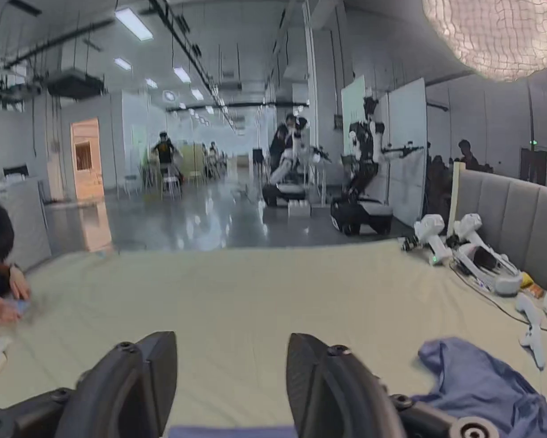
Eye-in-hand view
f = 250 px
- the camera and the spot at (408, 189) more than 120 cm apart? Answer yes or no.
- Yes.
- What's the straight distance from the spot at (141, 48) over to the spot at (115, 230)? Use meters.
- ~5.368 m.
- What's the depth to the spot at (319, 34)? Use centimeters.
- ~510.8 cm.
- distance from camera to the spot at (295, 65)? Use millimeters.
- ~6293 mm.
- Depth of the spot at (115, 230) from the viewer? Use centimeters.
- ~301.8 cm.
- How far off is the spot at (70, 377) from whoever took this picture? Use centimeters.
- ~30.8 cm.
